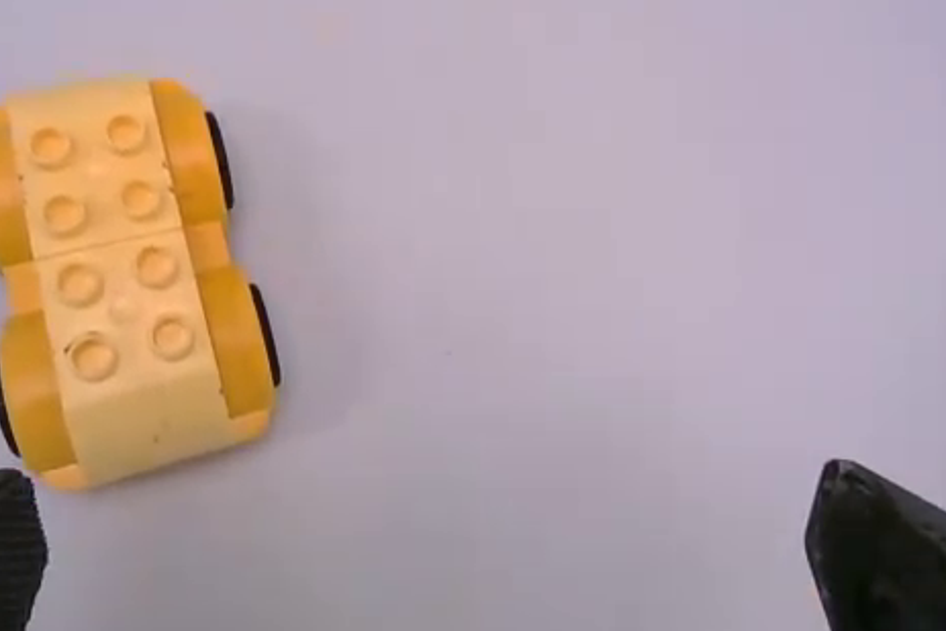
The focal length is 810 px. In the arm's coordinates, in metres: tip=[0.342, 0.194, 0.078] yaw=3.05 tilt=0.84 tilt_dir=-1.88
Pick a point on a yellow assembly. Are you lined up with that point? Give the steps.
Yellow assembly: at (135, 362)
Going straight down, the gripper lands at: (317, 518)
Error right in the image ≈ -0.044 m
Error up in the image ≈ 0.031 m
Image right, in the arm's axes = (cos(yaw), sin(yaw)) = (cos(3.05), sin(3.05)) = (-0.996, 0.091)
Image up, in the arm's axes = (-sin(yaw), cos(yaw)) = (-0.091, -0.996)
Move = error right * image right + error up * image up = -0.044 * (-0.996, 0.091) + 0.031 * (-0.091, -0.996) = (0.041, -0.035) m
Target = tip + move = (0.342, 0.194) + (0.041, -0.035) = (0.383, 0.159) m
Distance to move = sqrt(0.041^2 + (-0.035)^2) = 0.054 m
Lined up (within 0.02 m)? 0.054 >= 0.02, so no
